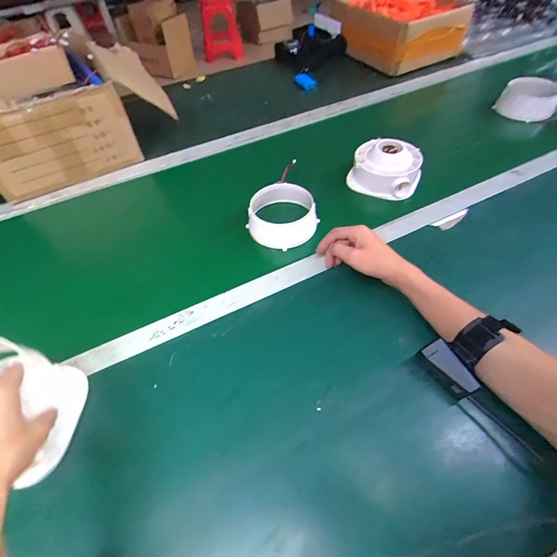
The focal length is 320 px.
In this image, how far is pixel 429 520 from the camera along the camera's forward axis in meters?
0.336

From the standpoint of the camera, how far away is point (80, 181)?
0.690 metres

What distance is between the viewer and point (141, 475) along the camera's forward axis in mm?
363

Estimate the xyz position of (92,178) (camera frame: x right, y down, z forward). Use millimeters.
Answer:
(-405, -219, 694)

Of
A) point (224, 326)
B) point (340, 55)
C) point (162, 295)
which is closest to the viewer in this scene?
point (224, 326)

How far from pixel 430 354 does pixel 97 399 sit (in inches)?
16.55

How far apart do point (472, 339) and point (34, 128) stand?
2.597 feet

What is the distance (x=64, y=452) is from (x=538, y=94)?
1108 mm

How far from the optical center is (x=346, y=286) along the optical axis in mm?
487

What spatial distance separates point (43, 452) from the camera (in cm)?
35.5

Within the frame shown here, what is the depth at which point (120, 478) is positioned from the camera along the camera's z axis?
0.359 metres

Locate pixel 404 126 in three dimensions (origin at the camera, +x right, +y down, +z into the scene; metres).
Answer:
(0.435, -0.523, 1.094)

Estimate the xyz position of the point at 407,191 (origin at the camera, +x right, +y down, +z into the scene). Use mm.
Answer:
(251, -170, 620)

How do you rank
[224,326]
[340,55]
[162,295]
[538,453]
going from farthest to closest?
1. [340,55]
2. [162,295]
3. [224,326]
4. [538,453]

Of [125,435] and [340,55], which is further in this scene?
[340,55]

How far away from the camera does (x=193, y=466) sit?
1.234 ft

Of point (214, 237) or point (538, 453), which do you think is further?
point (214, 237)

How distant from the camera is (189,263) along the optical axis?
868 mm

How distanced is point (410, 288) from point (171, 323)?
34.8 centimetres

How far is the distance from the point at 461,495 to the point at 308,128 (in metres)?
0.769

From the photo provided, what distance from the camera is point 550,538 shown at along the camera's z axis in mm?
305

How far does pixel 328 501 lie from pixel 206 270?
0.646m

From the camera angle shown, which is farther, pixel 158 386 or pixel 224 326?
pixel 224 326
